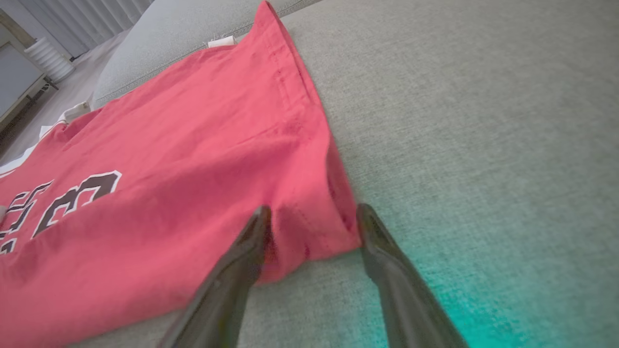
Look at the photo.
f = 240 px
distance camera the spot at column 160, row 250 11.4 cm
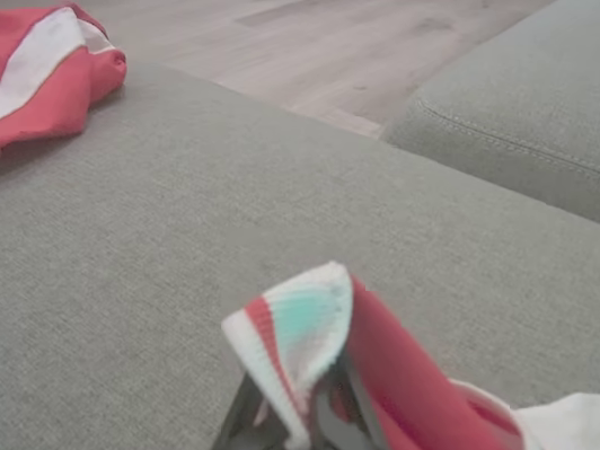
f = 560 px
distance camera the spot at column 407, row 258 25.9 cm
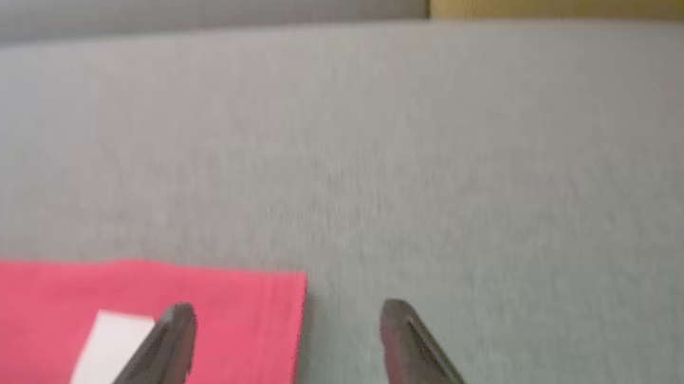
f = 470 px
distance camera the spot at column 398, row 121 27.7 cm
